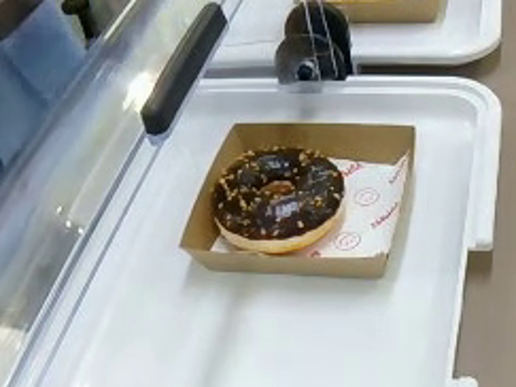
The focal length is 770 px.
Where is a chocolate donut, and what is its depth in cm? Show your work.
Location: (277, 196)
Edge pixels: (213, 200), (342, 200)
Span in pixels = 342 − 213 = 129 px
True span ≈ 9.0 cm
Depth = focal length × true span / span in pixels = 770 × 9.0 / 129 = 53.7 cm
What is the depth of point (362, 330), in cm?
47.3
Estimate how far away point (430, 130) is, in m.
0.580
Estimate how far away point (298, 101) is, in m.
0.612
